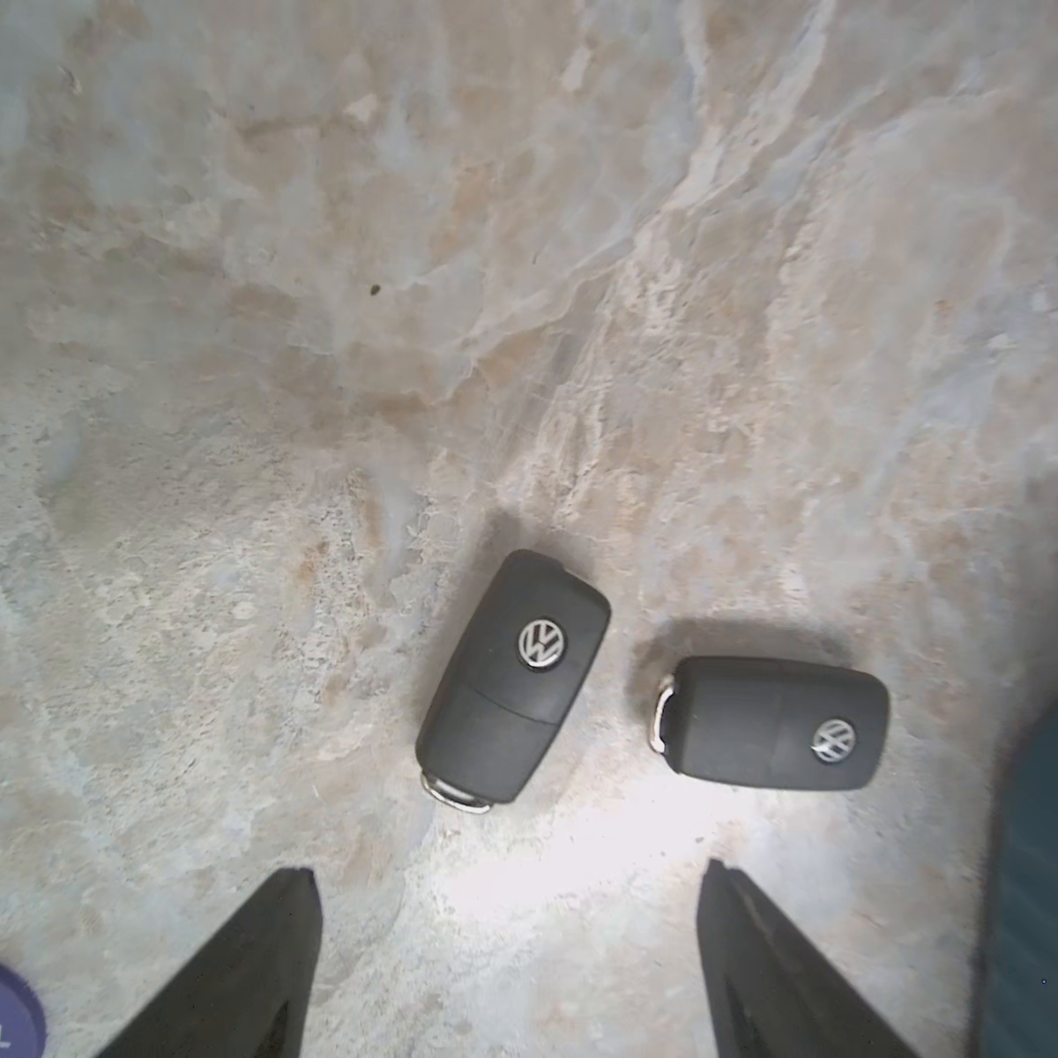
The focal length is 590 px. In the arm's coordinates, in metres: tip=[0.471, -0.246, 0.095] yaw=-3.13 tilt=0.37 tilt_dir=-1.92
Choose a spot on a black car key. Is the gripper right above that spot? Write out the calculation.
Black car key: pixel (527, 648)
Where the gripper would land: (485, 731)
Offset right in the image ≈ 0.011 m
Offset up in the image ≈ 0.020 m
Image right, in the arm's axes = (cos(yaw), sin(yaw)) = (cos(-3.13), sin(-3.13)) = (-1.000, -0.012)
Image up, in the arm's axes = (-sin(yaw), cos(yaw)) = (0.012, -1.000)
Move = offset right · image right + offset up · image up = 0.011 · (-1.000, -0.012) + 0.020 · (0.012, -1.000) = (-0.011, -0.020) m
New position = tip + move = (0.471, -0.246) + (-0.011, -0.020) = (0.460, -0.266) m
Distance to move = √((-0.011)² + (-0.020)²) = 0.023 m
Lined up (within 0.02 m)? 0.023 ≥ 0.02, so no
